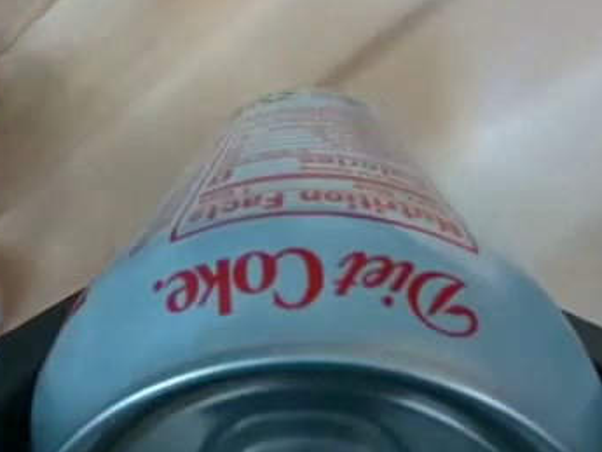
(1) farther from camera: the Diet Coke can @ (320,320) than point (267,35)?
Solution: No.
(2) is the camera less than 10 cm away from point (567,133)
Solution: No.
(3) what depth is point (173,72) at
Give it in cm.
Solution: 20.3 cm.
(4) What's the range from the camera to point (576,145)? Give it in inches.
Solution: 8.3 in.
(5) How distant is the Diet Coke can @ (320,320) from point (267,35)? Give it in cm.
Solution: 16.3 cm.
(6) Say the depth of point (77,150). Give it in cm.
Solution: 21.3 cm.
